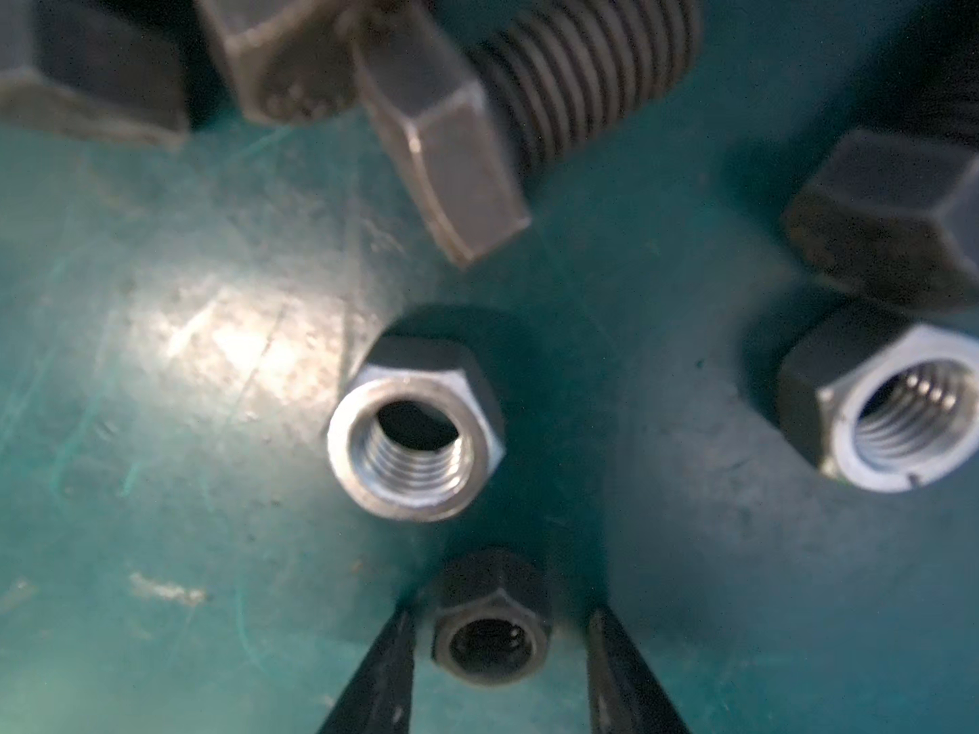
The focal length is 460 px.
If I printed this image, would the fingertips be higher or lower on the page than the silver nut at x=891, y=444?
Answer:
lower
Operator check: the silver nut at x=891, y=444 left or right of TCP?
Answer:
right
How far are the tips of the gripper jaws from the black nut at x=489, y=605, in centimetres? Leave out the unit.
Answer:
2.8
